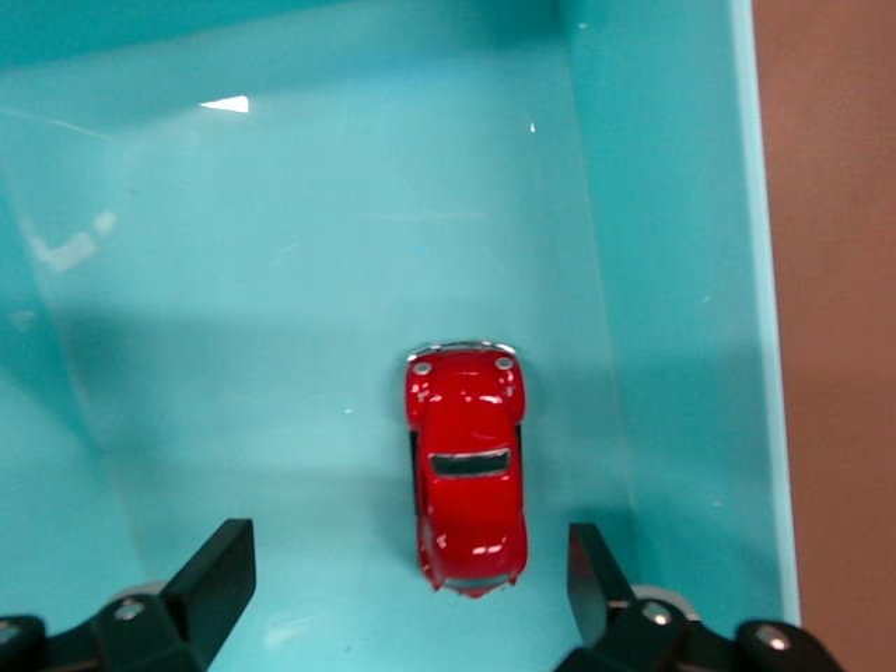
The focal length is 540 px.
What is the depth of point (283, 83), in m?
0.198
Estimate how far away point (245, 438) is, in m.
0.224
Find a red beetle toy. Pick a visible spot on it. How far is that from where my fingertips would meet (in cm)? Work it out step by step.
Where the fingertips would meet: at (415, 535), depth ≈ 16.4 cm
Red beetle toy: at (465, 469), depth ≈ 18.6 cm
Forward = object depth - fingertip depth = 18.6 - 16.4 = 2.2 cm
Right of the fingertips ≈ 1.6 cm
Down from the fingertips ≈ -1.5 cm
Straight-line distance = √(forward² + right² + down²) = √(2.2² + 1.6² + (-1.5)²) = 3.1 cm
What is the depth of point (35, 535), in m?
0.189
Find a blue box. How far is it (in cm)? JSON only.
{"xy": [672, 280], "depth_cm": 17.2}
